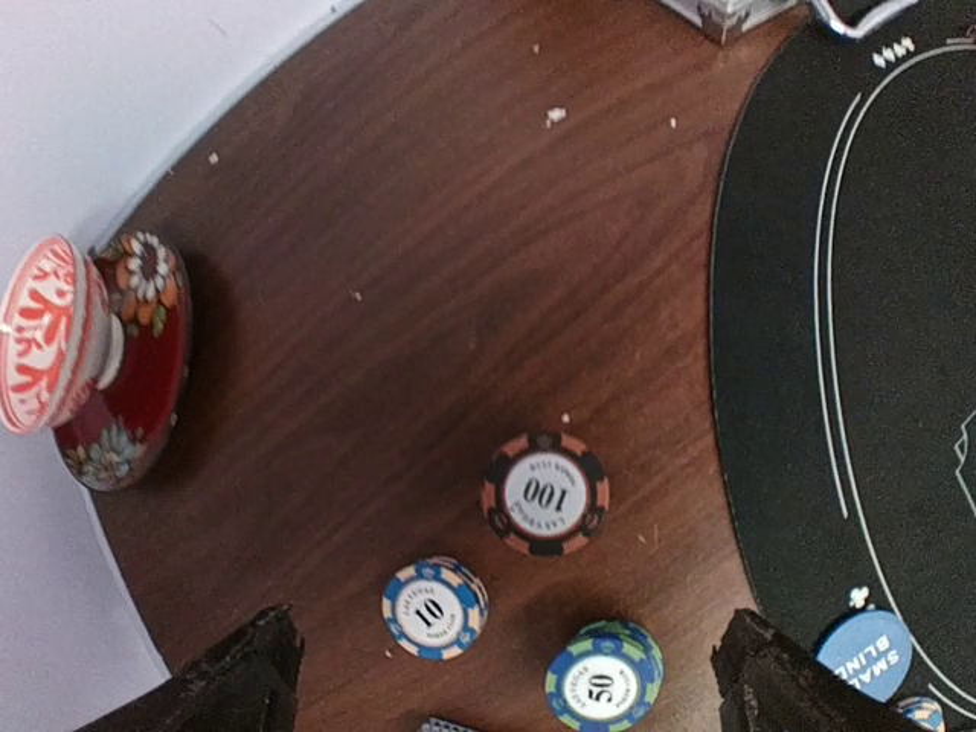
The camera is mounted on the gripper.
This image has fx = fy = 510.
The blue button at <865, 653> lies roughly 16.9 centimetres from the fingertips.
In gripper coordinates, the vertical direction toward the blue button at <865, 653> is down.
